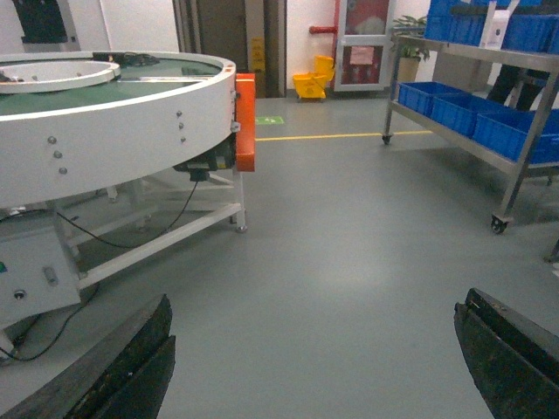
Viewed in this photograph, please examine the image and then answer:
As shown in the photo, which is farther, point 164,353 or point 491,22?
point 491,22

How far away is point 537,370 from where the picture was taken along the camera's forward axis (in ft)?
0.247

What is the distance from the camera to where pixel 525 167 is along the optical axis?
175.6 cm

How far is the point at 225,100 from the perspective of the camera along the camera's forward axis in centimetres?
143.1

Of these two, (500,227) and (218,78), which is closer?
(218,78)

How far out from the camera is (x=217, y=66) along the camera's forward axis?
193.6 centimetres

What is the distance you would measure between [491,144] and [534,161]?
0.842 feet

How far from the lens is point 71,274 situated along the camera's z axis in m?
1.206

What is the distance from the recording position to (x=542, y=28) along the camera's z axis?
1849mm

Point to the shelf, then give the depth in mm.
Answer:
[522,169], 1756 mm

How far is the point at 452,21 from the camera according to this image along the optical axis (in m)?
2.384

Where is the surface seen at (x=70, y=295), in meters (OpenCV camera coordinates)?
(-0.758, 0.270, 1.234)

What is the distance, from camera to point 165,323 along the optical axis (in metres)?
0.100

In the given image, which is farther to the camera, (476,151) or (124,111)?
(476,151)

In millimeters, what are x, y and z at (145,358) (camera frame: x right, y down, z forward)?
(-33, 33, 82)

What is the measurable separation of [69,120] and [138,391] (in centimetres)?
107.8

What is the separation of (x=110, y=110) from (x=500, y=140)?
1.916 meters

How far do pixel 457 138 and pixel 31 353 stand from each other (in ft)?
7.955
